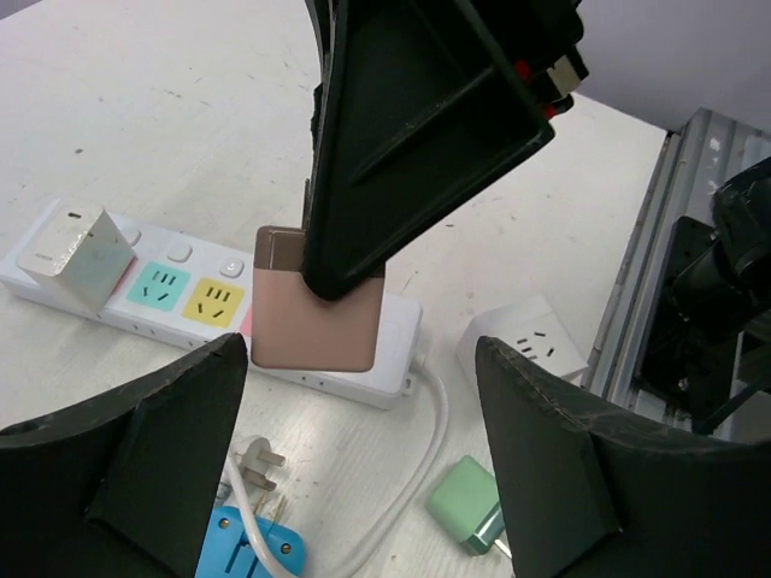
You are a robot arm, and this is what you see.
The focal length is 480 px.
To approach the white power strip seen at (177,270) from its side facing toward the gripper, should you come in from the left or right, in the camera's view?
right
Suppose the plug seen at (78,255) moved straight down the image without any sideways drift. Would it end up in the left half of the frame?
yes
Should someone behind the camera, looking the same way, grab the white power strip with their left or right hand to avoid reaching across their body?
left
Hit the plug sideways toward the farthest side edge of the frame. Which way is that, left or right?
right
